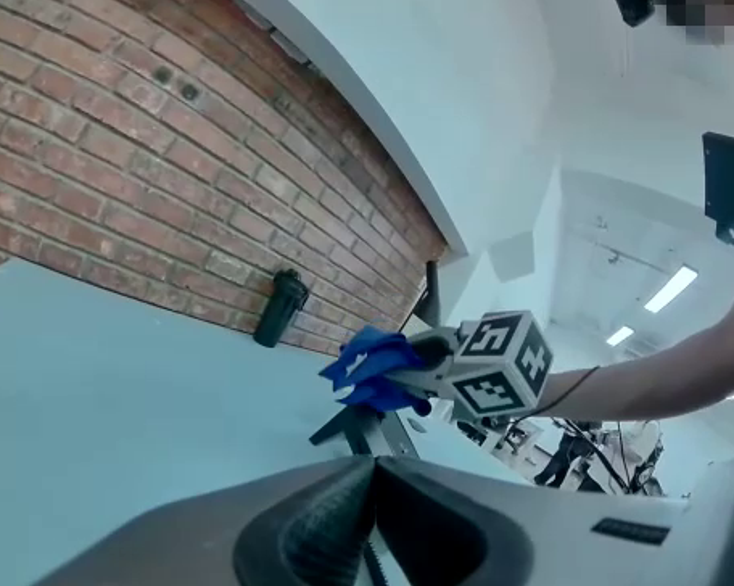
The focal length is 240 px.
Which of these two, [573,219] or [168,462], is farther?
[573,219]

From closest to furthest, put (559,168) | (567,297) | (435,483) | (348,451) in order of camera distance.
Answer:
(435,483) → (348,451) → (559,168) → (567,297)

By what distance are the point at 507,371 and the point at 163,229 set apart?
639mm

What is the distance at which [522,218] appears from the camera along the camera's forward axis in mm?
1019

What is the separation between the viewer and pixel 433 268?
94.9 centimetres

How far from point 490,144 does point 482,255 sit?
0.499 meters

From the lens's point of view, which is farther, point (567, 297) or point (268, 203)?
point (567, 297)

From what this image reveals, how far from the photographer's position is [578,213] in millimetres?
2481

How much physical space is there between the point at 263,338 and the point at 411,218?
0.692 metres

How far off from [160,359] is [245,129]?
502 mm

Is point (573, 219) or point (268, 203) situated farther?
point (573, 219)

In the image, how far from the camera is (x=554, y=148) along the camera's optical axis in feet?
3.751

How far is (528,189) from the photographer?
1075 millimetres

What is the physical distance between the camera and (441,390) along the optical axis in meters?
0.240

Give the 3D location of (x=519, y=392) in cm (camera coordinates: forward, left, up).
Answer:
(16.9, -12.7, -7.9)

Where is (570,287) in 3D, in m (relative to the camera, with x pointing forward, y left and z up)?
(3.843, -3.882, 0.238)

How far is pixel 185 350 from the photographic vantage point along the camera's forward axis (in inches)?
14.79

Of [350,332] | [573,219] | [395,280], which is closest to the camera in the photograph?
[350,332]

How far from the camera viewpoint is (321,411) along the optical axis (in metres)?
0.439

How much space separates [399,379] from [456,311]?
2.787 feet

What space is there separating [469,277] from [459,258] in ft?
0.383

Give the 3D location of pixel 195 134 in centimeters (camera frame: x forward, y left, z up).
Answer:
(41.8, 35.4, 34.3)

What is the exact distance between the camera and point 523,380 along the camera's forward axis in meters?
0.168
